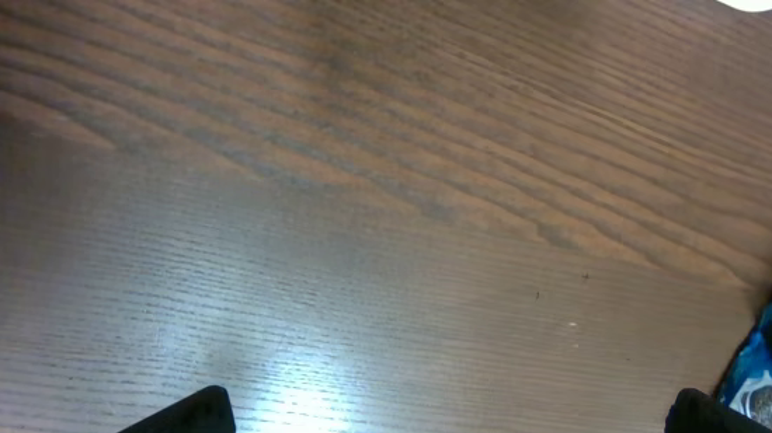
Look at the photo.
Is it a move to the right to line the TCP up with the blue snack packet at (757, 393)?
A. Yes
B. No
A

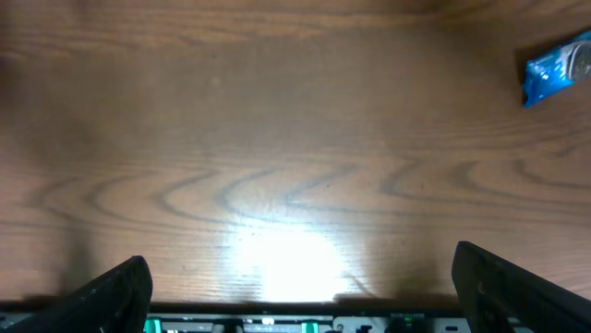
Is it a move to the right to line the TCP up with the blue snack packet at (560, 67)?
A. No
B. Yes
B

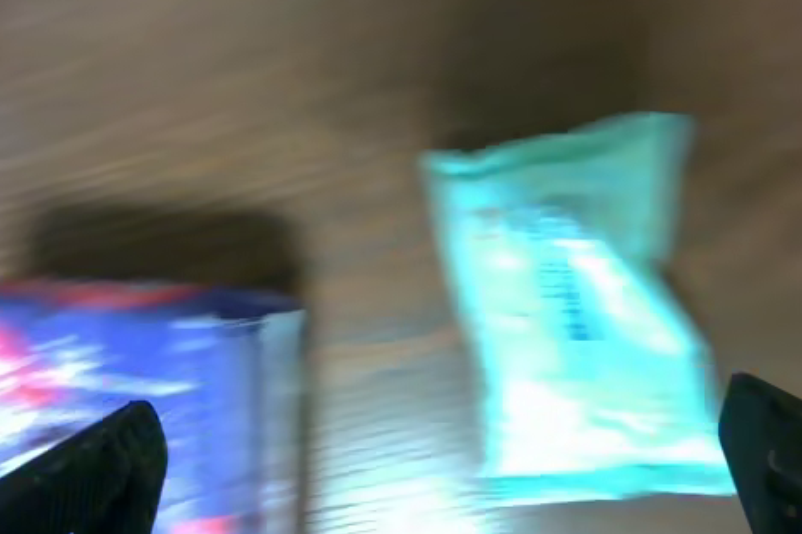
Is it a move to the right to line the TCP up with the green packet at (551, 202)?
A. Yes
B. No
A

